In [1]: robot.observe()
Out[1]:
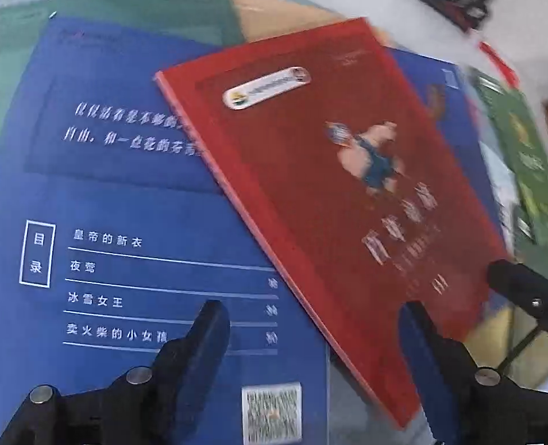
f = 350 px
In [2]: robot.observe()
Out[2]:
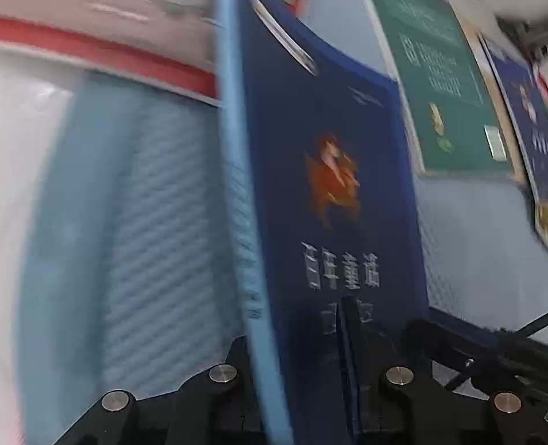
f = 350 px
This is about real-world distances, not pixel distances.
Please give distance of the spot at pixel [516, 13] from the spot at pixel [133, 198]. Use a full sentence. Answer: distance from the spot at pixel [516, 13] to the spot at pixel [133, 198] is roughly 74.6 centimetres
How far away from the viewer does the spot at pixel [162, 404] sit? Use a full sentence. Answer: Measured from the camera, the spot at pixel [162, 404] is 7.7 centimetres away.
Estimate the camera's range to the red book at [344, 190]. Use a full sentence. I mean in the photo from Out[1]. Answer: The camera is separated from the red book at [344, 190] by 19.3 centimetres.
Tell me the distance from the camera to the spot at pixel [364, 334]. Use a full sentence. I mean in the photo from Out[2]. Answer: The spot at pixel [364, 334] lies at roughly 9.7 centimetres from the camera.
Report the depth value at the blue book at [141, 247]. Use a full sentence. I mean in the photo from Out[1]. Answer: Looking through the camera, the blue book at [141, 247] is about 14.7 centimetres away.
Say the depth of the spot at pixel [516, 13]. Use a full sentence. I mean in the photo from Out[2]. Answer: The spot at pixel [516, 13] sits 48.6 centimetres from the camera.
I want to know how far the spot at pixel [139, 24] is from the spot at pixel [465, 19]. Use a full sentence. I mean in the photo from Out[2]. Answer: A straight line from the spot at pixel [139, 24] to the spot at pixel [465, 19] would be 42.7 centimetres long.
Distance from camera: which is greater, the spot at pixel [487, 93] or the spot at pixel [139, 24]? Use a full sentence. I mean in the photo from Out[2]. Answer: From the camera's viewpoint, the farther of the spot at pixel [487, 93] and the spot at pixel [139, 24] is the spot at pixel [487, 93].
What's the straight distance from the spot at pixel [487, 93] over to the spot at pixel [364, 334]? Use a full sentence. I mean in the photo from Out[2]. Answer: As the crow flies, the spot at pixel [487, 93] to the spot at pixel [364, 334] is 38.3 centimetres.
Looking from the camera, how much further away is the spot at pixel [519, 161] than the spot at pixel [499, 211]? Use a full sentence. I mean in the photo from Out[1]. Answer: Depth-wise, the spot at pixel [519, 161] exceeds the spot at pixel [499, 211] by 5.7 centimetres.
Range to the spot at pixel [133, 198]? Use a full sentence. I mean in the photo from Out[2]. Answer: The z-distance from the camera to the spot at pixel [133, 198] is 16.5 centimetres.
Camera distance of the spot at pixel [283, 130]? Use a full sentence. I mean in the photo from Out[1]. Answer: The spot at pixel [283, 130] is at a depth of 18.4 centimetres.
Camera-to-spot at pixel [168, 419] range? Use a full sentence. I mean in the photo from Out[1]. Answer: The distance between the camera and the spot at pixel [168, 419] comes out to 6.9 centimetres.
